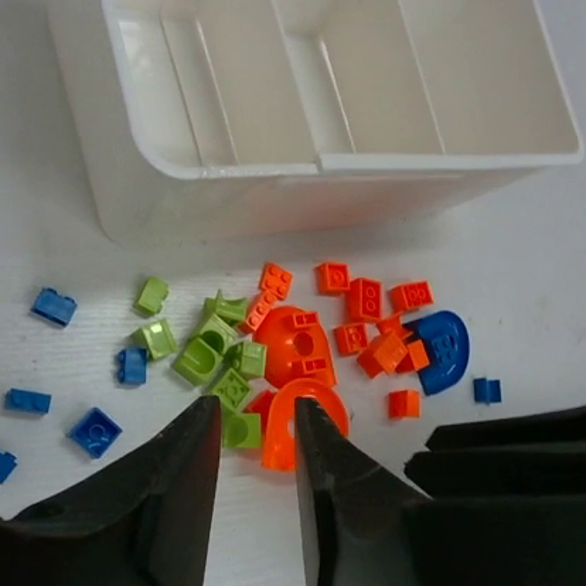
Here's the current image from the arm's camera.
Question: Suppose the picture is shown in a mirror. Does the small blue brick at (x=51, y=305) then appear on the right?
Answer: Yes

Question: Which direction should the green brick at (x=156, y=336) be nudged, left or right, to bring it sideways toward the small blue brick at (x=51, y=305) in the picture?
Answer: Left

